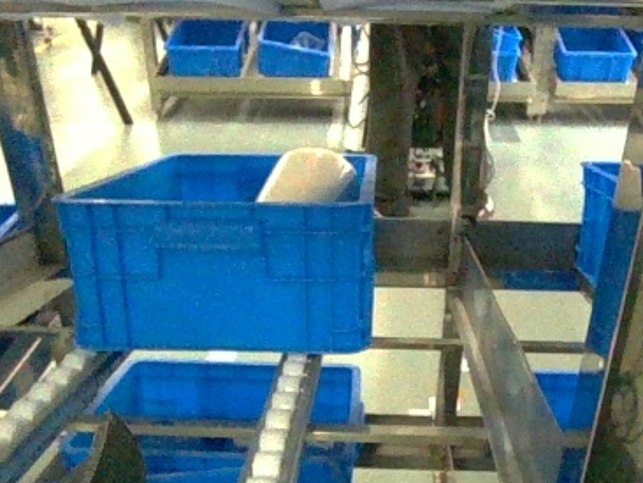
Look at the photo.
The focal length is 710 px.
The difference in camera distance, the smaller blue bin at (218, 271) minus the roller track at (271, 455), is 15.3 cm.
Of the spot at pixel (81, 260) and the spot at pixel (640, 218), the one in front from the camera's view is the spot at pixel (640, 218).
As the crow flies, the smaller blue bin at (218, 271) to the spot at pixel (104, 359) is 18.2 cm.
From the lens, the spot at pixel (104, 359) is about 79.5 cm away.
